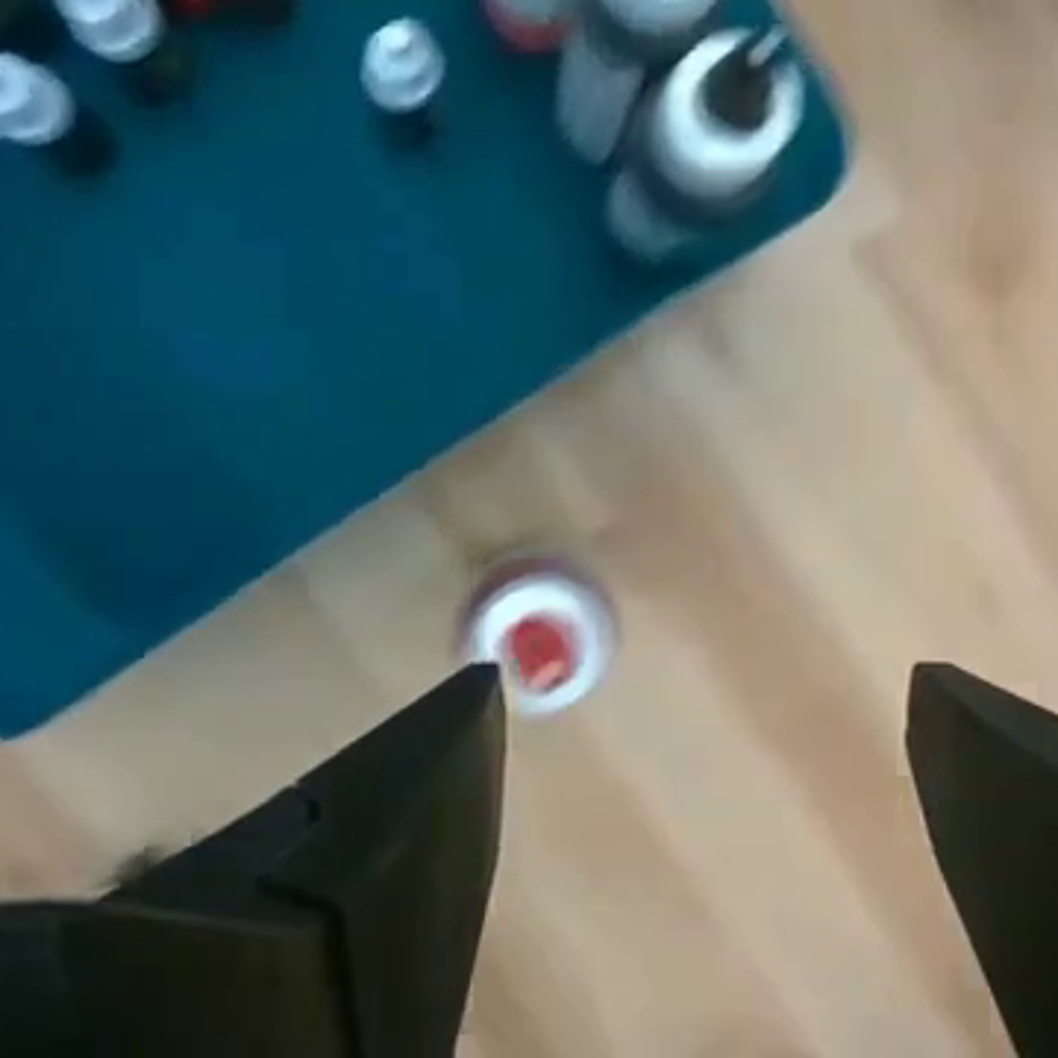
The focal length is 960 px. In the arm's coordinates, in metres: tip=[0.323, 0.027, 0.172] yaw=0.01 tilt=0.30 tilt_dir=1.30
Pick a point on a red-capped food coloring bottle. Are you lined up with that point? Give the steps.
Red-capped food coloring bottle: at (539, 612)
Going straight down, the gripper lands at: (600, 551)
Offset right in the picture ≈ -0.019 m
Offset up in the picture ≈ -0.017 m
Picture right, in the arm's axes = (cos(yaw), sin(yaw)) = (cos(0.01), sin(0.01)) = (1.000, 0.010)
Picture up, in the arm's axes = (-sin(yaw), cos(yaw)) = (-0.010, 1.000)
Move = offset right * picture right + offset up * picture up = -0.019 * (1.000, 0.010) + (-0.017) * (-0.010, 1.000) = (-0.019, -0.017) m
New position = tip + move = (0.323, 0.027) + (-0.019, -0.017) = (0.304, 0.010) m
Length of the move = sqrt((-0.019)^2 + (-0.017)^2) = 0.025 m
Lined up (within 0.02 m)? 0.025 >= 0.02, so no
